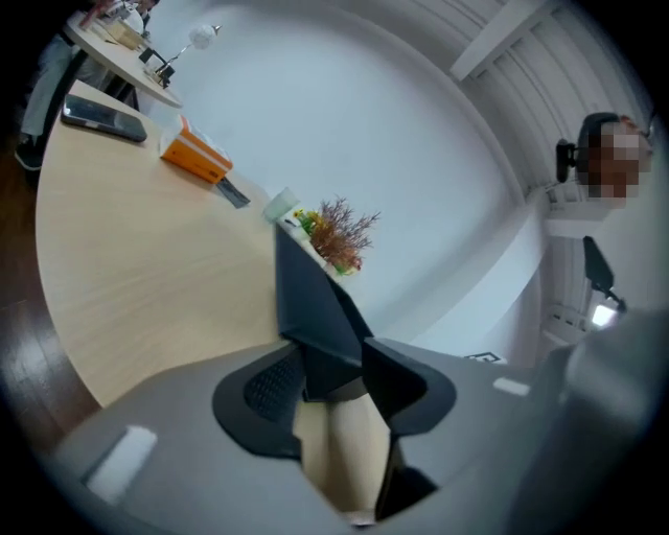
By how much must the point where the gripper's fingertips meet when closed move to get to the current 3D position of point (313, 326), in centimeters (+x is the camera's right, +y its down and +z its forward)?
(-2.7, 0.3, 2.5)

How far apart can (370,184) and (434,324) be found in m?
1.038

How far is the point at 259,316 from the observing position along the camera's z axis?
20.8 cm

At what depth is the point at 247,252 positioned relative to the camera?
0.971 ft

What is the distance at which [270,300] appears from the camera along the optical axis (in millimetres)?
256

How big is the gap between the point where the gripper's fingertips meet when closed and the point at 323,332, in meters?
0.030

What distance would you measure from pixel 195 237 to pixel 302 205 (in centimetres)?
85.2

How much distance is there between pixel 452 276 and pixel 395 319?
61.3cm

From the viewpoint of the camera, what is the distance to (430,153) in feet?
2.948

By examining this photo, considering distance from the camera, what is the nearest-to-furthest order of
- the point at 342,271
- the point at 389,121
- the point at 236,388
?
the point at 236,388, the point at 342,271, the point at 389,121

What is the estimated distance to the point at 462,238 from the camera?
42.96 inches

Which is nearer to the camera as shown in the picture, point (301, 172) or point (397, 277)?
point (301, 172)

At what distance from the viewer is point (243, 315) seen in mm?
182

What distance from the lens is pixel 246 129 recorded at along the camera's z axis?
842mm

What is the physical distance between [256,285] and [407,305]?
4.130ft

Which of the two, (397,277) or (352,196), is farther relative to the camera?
(397,277)

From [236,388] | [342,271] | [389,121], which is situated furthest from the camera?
[389,121]

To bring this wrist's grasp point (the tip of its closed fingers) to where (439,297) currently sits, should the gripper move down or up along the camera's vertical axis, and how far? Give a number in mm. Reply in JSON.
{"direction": "down", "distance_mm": 208}

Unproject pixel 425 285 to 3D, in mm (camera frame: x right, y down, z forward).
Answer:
(762, 178, 1188)

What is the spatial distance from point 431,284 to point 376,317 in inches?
21.01

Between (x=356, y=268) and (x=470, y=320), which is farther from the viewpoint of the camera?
(x=470, y=320)

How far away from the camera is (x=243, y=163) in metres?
0.893

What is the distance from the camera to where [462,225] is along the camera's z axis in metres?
1.053

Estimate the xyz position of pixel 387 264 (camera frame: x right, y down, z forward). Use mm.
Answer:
(381, 4, 1087)

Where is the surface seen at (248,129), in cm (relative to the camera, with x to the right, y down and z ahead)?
(-61.6, -97.7, 84.3)

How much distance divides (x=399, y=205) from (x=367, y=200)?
0.230 metres

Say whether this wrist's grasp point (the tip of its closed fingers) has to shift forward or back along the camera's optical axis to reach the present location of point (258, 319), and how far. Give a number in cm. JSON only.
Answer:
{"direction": "forward", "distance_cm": 9.1}
